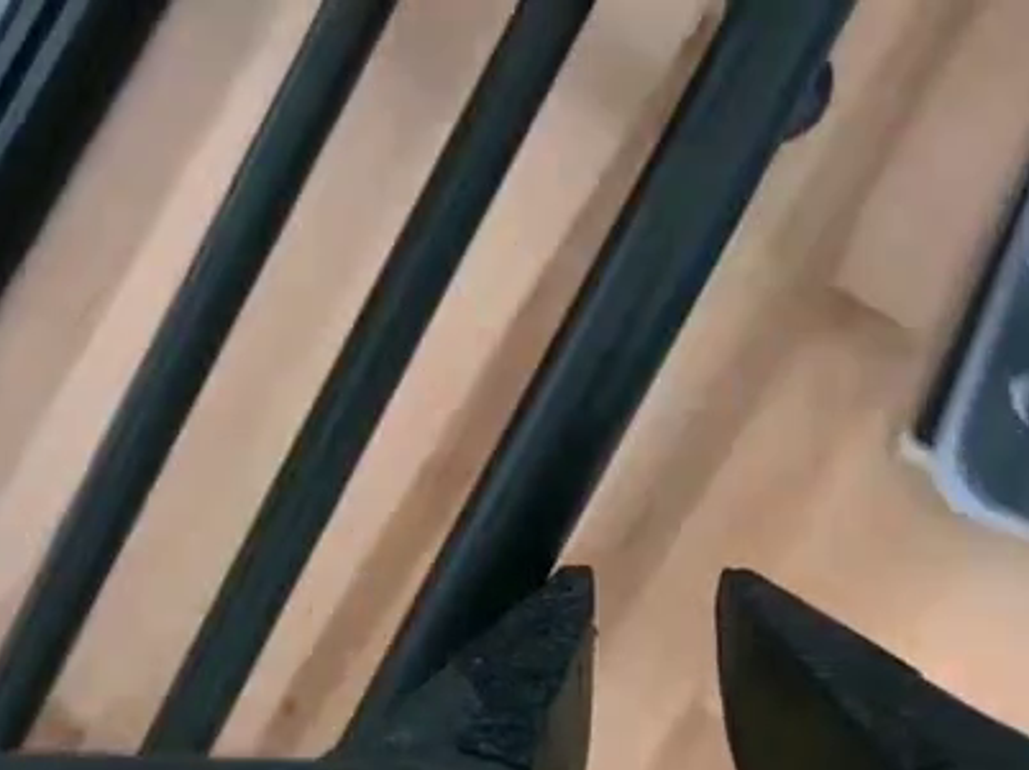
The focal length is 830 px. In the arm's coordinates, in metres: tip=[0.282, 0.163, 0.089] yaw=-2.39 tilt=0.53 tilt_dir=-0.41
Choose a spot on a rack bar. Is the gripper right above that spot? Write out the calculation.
Rack bar: at (623, 333)
Spot straight below the gripper: (694, 596)
Offset right in the image ≈ 0.000 m
Offset up in the image ≈ 0.035 m
Image right, in the arm's axes = (cos(yaw), sin(yaw)) = (cos(-2.39), sin(-2.39)) = (-0.731, -0.683)
Image up, in the arm's axes = (-sin(yaw), cos(yaw)) = (0.683, -0.731)
Move = offset right × image right + offset up × image up = 0.000 × (-0.731, -0.683) + 0.035 × (0.683, -0.731) = (0.024, -0.026) m
New position = tip + move = (0.282, 0.163) + (0.024, -0.026) = (0.306, 0.137) m
Distance to move = √(0.024² + (-0.026)²) = 0.035 m
Lined up (within 0.02 m)? 0.035 ≥ 0.02, so no
